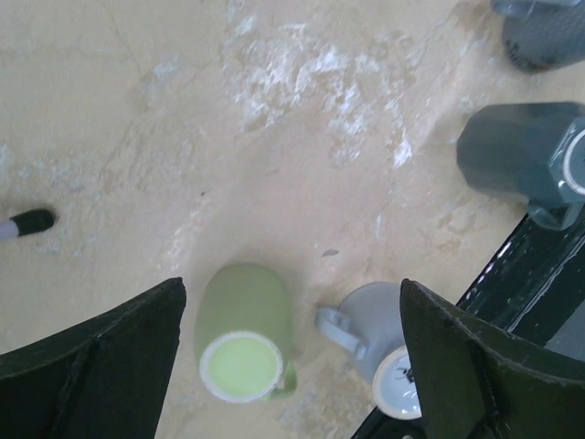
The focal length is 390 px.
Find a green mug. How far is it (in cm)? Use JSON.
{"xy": [243, 340], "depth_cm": 26.5}
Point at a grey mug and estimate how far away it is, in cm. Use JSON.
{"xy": [558, 31], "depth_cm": 28.6}
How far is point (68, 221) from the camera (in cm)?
33.0
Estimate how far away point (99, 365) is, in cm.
8.6
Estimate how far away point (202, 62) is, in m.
0.314
